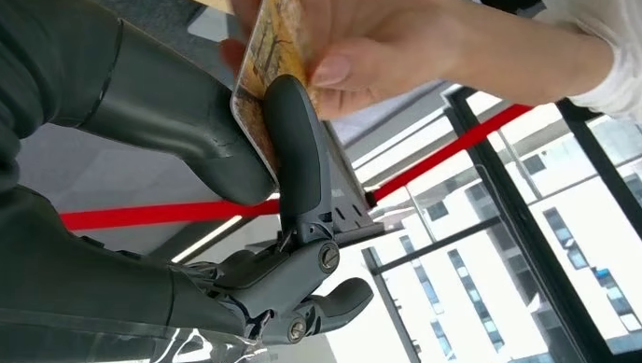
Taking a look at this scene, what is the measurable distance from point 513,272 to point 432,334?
0.929 meters

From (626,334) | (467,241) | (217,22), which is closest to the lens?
(217,22)

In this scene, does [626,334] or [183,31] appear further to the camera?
[626,334]

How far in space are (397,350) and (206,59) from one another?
121.23 inches

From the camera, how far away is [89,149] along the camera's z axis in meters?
2.054

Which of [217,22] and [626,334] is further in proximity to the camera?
[626,334]

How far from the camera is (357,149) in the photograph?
151.70 inches

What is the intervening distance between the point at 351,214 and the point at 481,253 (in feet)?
8.846

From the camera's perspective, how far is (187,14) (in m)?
1.449

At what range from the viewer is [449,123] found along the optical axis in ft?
12.006

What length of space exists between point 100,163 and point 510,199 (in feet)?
9.447

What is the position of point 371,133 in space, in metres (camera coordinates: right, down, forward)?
(0.463, -0.440, 3.768)

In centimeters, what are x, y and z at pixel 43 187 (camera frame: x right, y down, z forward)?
(-159.5, 3.2, 220.4)

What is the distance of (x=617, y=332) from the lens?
9.448 ft

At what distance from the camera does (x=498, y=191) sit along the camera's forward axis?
10.443 ft

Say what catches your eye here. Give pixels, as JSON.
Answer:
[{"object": "card", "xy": [265, 61]}]

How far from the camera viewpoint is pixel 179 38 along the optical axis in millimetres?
1560

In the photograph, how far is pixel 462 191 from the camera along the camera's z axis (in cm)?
375.5
